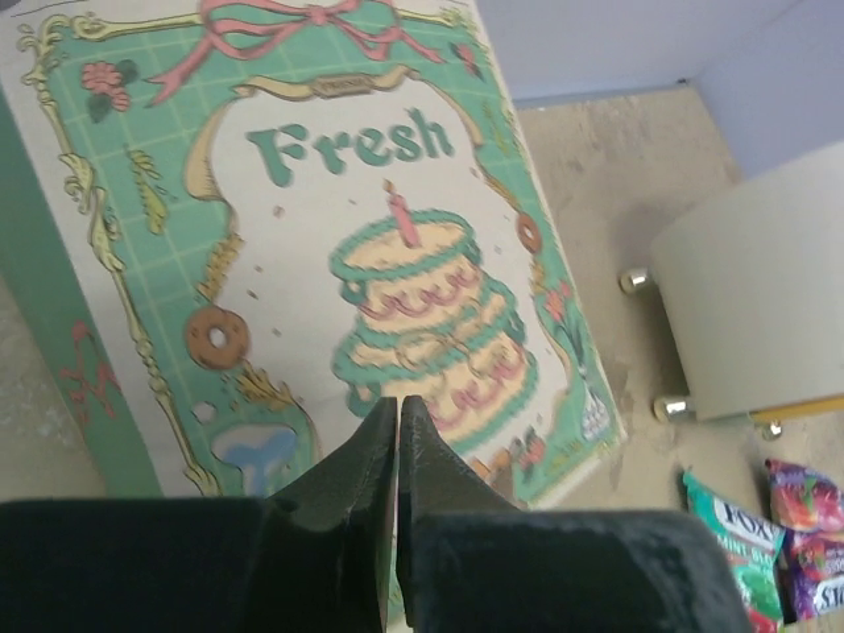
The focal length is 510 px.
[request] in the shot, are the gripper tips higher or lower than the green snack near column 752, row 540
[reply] higher
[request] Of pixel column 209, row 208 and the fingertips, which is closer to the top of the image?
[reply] pixel column 209, row 208
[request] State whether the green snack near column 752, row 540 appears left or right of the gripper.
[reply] right
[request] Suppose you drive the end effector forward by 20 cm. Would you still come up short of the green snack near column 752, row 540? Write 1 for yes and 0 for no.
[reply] 0
